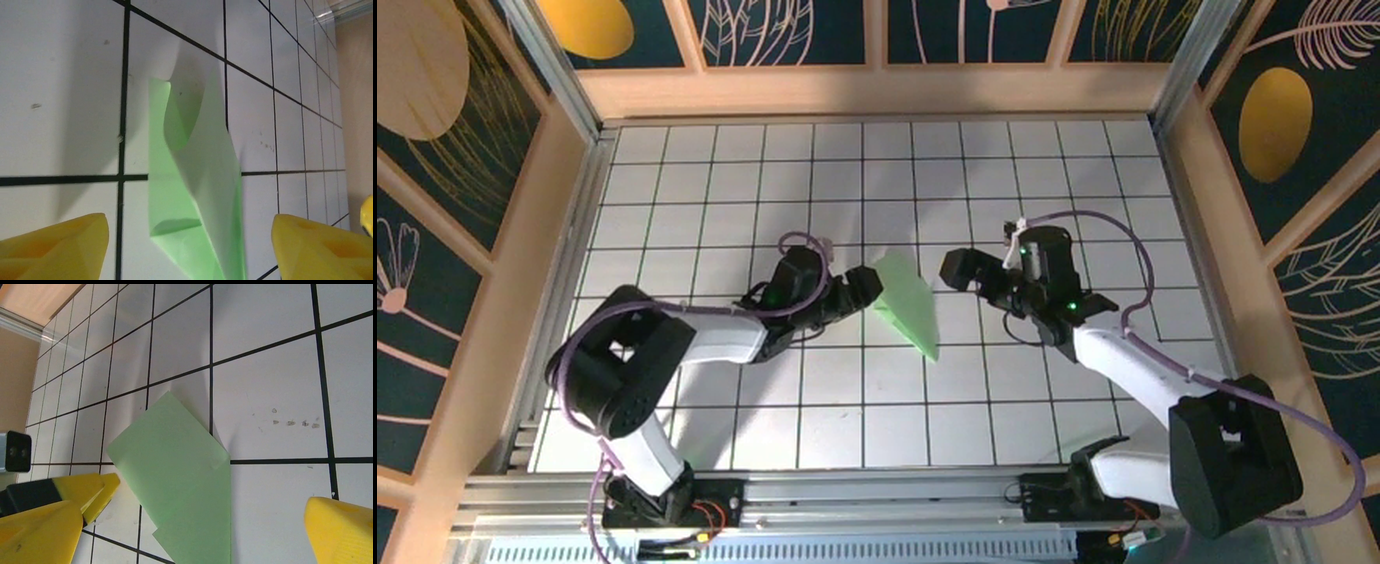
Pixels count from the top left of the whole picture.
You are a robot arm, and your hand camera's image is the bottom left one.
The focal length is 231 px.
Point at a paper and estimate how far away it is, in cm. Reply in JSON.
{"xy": [180, 482], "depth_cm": 22.4}
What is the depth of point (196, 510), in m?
0.211
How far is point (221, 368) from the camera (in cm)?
23.1
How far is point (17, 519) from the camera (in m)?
0.074
